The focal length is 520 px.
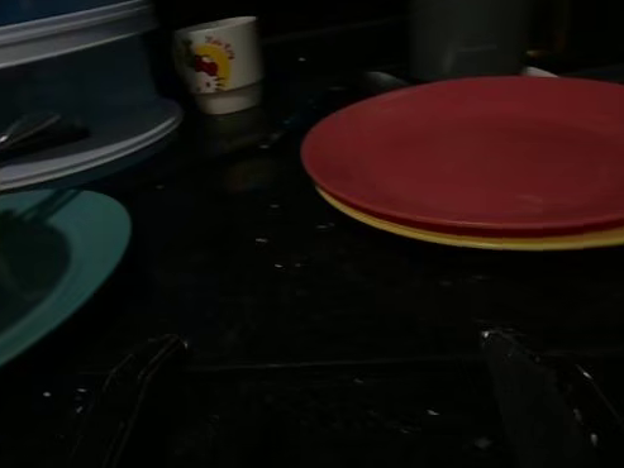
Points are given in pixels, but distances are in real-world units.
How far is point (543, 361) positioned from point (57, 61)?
1.314ft

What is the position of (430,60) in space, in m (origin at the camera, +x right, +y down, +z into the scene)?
(0.115, -0.168, 0.512)

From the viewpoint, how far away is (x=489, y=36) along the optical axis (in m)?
0.483

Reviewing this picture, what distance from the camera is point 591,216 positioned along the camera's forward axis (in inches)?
8.47

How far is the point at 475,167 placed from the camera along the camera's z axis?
32.0cm

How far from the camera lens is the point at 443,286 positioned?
22.4 centimetres

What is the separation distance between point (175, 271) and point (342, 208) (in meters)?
0.092

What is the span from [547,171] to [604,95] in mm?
89

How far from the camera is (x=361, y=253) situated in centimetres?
25.8

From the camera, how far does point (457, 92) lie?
0.395 metres

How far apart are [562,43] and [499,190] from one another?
35.9 cm

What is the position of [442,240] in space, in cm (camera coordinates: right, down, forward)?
(5.6, 0.3, 22.4)

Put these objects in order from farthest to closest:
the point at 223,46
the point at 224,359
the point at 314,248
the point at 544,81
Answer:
the point at 223,46 > the point at 544,81 > the point at 314,248 > the point at 224,359

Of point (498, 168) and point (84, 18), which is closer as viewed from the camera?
point (498, 168)

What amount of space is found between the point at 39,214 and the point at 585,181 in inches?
13.01

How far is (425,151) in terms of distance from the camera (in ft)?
1.157

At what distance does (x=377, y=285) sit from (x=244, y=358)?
6.9 cm

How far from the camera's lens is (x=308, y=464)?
154 millimetres

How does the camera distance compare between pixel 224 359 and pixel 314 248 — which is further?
pixel 314 248

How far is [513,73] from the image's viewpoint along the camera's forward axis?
507 mm

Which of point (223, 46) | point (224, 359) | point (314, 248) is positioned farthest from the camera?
point (223, 46)

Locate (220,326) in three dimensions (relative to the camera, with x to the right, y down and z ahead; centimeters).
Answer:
(-3.9, 4.0, 22.2)

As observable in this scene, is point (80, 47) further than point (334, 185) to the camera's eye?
Yes
